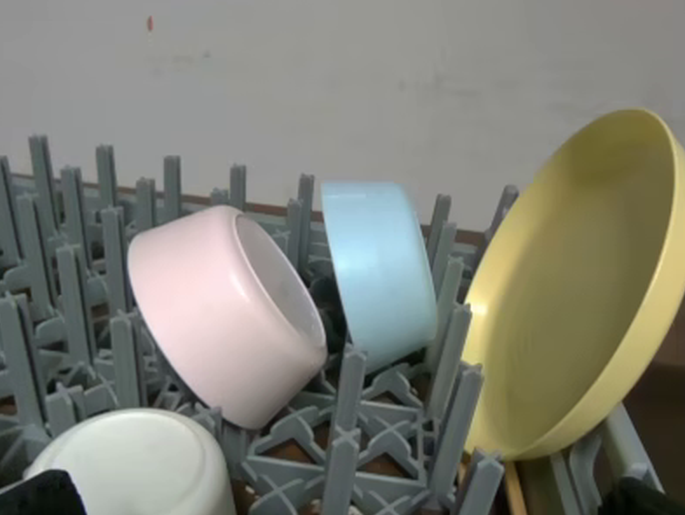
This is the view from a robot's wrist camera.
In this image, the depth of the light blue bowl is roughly 28.9 cm.
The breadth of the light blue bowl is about 4.8 cm.
